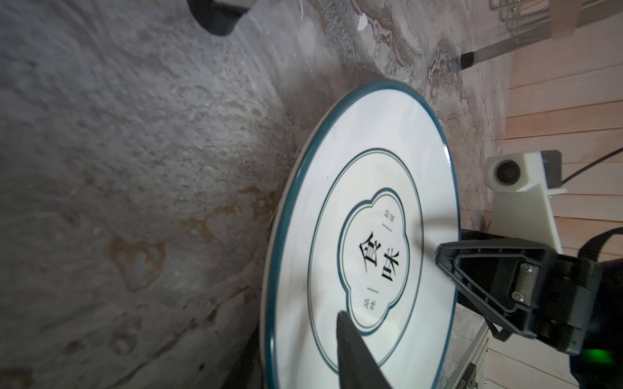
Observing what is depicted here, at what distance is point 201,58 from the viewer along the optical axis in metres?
0.071

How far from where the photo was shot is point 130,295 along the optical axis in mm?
63

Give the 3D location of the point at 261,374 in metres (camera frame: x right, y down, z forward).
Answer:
(-0.014, 0.052, 0.069)

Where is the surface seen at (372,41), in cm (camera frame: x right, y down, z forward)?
(4.1, -9.2, 13.5)

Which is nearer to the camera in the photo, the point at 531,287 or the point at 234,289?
the point at 234,289

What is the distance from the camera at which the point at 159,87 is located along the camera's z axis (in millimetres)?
64

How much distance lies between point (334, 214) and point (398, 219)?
0.234 feet

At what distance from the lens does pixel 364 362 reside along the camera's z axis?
0.218 feet

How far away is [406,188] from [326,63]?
98mm

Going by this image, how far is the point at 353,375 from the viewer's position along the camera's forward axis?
0.212ft

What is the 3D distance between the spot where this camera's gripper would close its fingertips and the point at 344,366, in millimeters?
24

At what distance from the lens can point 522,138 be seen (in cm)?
54.1

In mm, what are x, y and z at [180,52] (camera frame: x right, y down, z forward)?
(-39, -42, 67)

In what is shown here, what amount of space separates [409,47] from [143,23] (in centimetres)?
17.7

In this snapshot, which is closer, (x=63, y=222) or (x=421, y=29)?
(x=63, y=222)

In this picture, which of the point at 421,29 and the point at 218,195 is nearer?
the point at 218,195

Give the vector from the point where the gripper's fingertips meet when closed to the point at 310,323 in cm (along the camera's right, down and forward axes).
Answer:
(0.2, 0.1, 0.2)

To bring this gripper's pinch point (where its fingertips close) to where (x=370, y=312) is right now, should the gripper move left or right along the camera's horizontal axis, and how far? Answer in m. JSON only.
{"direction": "right", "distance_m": 0.041}

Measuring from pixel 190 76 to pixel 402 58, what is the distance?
15.6 centimetres

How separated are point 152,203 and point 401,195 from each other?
0.479 feet

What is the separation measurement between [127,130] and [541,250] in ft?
0.817

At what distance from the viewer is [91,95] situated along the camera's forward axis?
0.181 feet

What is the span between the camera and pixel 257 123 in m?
0.087

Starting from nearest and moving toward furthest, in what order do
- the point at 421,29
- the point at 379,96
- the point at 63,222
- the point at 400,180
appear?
the point at 63,222 → the point at 379,96 → the point at 400,180 → the point at 421,29

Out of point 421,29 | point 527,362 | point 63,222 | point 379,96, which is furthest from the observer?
point 527,362

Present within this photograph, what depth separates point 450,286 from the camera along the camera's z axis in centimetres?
19.6

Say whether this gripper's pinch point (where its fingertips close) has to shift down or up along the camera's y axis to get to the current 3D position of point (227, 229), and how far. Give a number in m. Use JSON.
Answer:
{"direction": "up", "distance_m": 0.040}
